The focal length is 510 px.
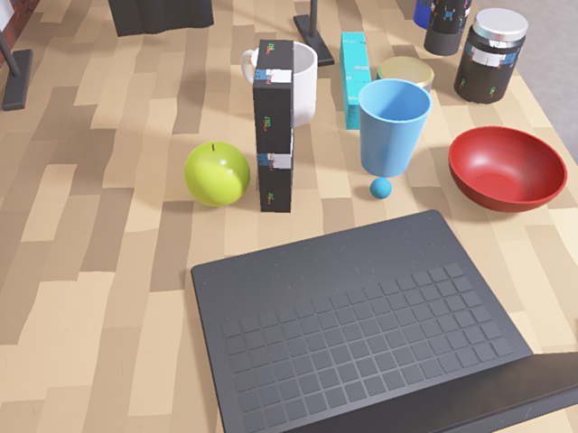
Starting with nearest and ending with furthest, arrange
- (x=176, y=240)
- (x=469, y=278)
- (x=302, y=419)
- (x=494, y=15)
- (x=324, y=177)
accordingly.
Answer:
(x=302, y=419) → (x=469, y=278) → (x=176, y=240) → (x=324, y=177) → (x=494, y=15)

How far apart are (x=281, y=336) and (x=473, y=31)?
512 mm

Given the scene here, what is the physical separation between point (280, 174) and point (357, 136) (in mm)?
193

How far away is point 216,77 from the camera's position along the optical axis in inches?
32.37

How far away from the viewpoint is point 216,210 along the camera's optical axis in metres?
0.628

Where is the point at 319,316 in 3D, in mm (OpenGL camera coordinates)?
(31, -101, -515)

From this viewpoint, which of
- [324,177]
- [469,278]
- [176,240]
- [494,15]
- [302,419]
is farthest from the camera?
[494,15]

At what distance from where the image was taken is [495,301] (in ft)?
1.726

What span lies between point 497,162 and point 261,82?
0.355 metres

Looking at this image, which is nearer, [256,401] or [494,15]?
[256,401]

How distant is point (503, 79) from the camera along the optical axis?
2.410ft

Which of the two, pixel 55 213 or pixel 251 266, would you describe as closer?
pixel 251 266

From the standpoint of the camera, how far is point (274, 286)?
0.540 meters

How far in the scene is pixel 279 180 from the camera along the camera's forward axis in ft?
1.913

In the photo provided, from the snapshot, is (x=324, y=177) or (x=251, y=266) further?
(x=324, y=177)

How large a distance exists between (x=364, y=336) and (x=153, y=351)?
21.0 centimetres

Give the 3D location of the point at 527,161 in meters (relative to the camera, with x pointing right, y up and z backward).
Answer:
(0.309, 0.072, -0.656)

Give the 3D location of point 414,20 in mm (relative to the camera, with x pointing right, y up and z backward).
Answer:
(232, 362, -934)

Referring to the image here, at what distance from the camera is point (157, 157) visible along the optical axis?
69.4 centimetres

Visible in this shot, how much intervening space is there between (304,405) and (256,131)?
0.899 feet

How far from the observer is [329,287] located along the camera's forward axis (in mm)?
539

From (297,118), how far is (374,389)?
15.87 inches

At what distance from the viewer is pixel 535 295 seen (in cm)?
54.5
